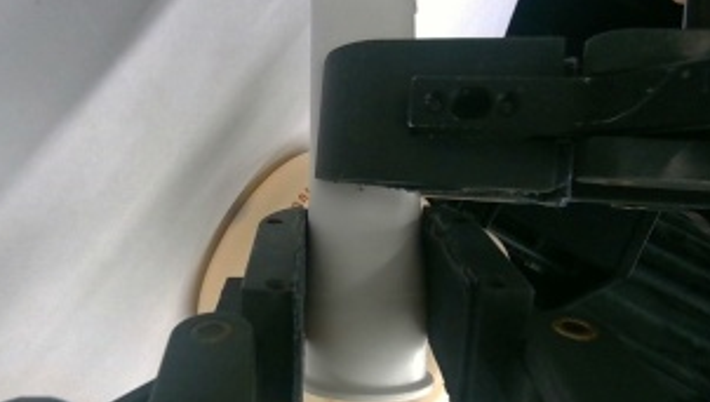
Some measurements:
depth reading for the spot at pixel column 240, row 17 (inches): 5.4
depth reading for the spot at pixel column 304, row 76 (inches): 7.3
depth reading for the spot at pixel column 422, row 161 (inches): 2.9
depth reading for the spot at pixel column 233, row 5 (inches): 5.2
depth reading for the spot at pixel column 62, row 8 (inches): 3.5
